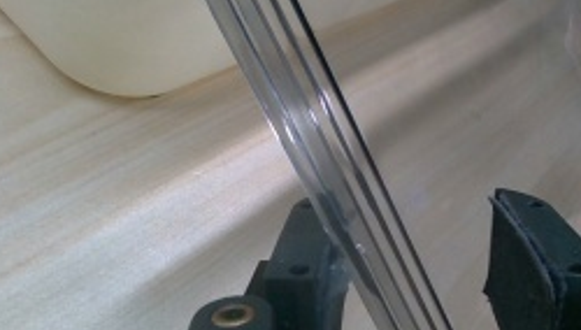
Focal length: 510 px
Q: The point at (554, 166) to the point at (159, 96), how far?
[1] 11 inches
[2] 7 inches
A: [2]
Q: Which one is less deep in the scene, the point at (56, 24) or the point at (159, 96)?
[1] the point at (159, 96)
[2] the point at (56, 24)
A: [2]
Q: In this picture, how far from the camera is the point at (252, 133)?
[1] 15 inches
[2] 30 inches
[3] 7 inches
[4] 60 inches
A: [3]
